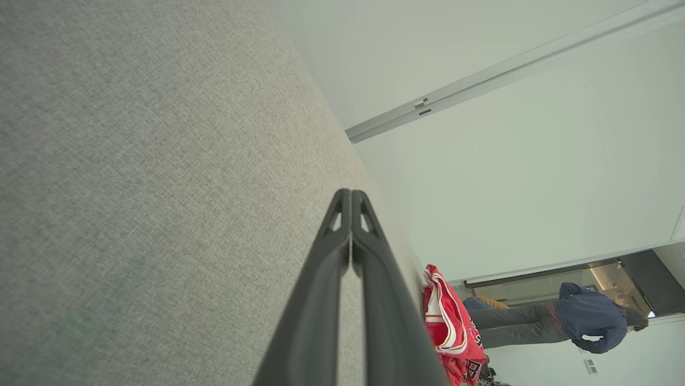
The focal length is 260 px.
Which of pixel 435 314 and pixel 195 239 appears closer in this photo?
pixel 195 239

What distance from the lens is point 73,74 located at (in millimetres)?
115

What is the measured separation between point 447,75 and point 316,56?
333mm

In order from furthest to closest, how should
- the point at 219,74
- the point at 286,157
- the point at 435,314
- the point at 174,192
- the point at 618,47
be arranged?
the point at 618,47 → the point at 435,314 → the point at 286,157 → the point at 219,74 → the point at 174,192

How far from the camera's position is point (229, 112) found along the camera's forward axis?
195 mm

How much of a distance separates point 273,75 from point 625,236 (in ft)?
4.76

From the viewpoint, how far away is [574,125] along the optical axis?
2.363 feet

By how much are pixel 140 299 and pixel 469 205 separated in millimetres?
989

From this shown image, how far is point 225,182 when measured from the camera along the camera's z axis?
0.577ft

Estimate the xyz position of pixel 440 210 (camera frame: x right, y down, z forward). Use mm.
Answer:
(358, 101, 970)

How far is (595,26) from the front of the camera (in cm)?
56.3

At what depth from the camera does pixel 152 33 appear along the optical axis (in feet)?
0.51

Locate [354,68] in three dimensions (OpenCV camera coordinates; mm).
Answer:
(26, -292, 663)

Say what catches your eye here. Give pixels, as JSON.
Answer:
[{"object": "person", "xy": [567, 318]}]

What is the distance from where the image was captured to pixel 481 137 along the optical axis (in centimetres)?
76.6

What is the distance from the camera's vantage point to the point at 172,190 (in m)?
0.14

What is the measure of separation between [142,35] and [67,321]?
15.4 centimetres
